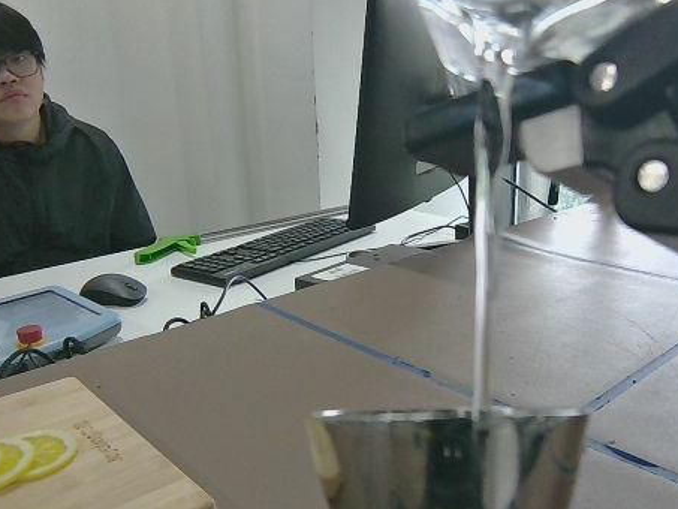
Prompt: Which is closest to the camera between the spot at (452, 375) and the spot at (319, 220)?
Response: spot at (452, 375)

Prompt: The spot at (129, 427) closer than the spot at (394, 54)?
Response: yep

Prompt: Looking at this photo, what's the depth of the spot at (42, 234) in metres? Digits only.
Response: 1.546

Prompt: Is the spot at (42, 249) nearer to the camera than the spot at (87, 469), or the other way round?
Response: spot at (87, 469)

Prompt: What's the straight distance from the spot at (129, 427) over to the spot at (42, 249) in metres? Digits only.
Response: 1.156

